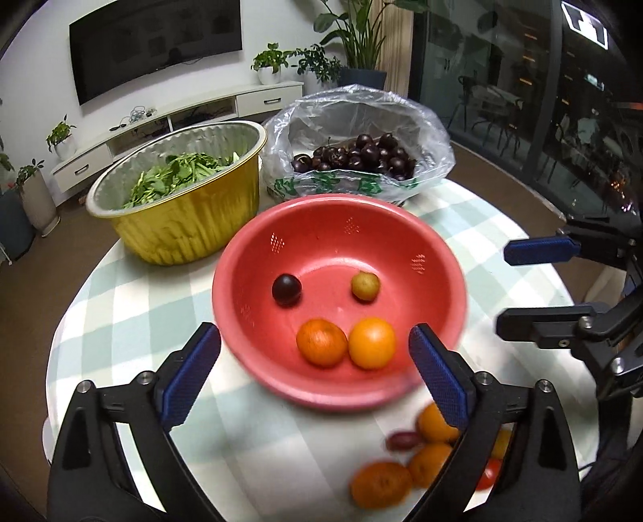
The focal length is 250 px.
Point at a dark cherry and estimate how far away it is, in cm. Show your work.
Position in the image: (286, 287)
Edges: (275, 300), (297, 278)
Apparent span = sqrt((297 - 275)^2 + (300 - 278)^2) = 31 px
True span: about 2.7 cm
Depth = focal length * true span / apparent span = 250 * 2.7 / 31 = 21.8 cm
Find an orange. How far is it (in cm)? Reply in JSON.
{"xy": [371, 337], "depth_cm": 16.9}
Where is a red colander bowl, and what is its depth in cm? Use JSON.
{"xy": [320, 240], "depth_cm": 25.9}
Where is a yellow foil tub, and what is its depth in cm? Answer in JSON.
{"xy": [184, 227], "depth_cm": 22.2}
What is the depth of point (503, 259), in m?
0.264
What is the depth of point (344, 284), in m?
0.243
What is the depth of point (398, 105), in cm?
27.7
